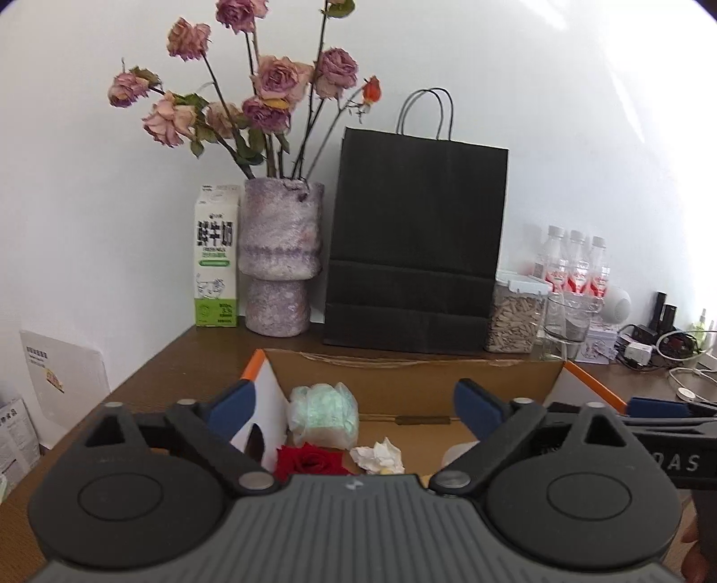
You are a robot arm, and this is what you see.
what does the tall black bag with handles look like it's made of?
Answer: Thick paper
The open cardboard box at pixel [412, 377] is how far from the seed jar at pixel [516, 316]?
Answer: 28.4 centimetres.
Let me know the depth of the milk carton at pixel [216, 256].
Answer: 49.6 centimetres.
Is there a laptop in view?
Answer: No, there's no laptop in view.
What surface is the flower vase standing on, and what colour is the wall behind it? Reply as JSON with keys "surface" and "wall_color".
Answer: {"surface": "dark brown tabletop", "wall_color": "white"}
